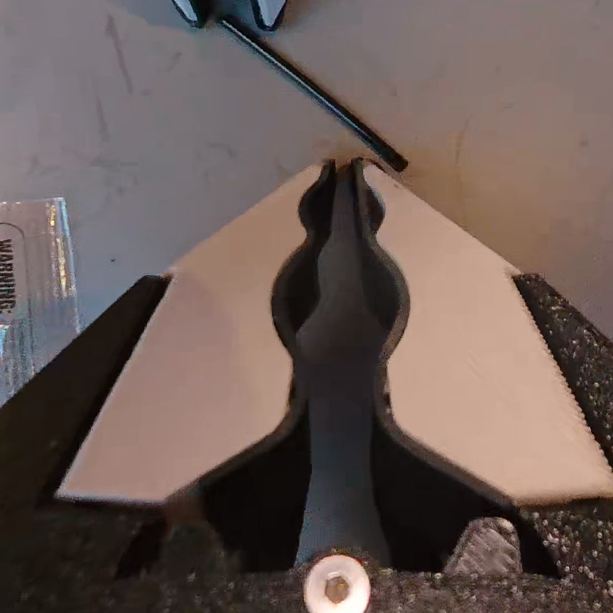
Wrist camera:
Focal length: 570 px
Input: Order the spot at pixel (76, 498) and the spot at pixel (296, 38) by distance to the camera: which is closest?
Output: spot at pixel (76, 498)
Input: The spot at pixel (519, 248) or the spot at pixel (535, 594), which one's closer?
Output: spot at pixel (535, 594)
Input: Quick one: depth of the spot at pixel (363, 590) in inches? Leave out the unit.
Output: 2.2
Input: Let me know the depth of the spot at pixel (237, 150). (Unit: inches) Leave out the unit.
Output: 6.0
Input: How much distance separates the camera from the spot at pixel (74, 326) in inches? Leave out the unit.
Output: 6.1
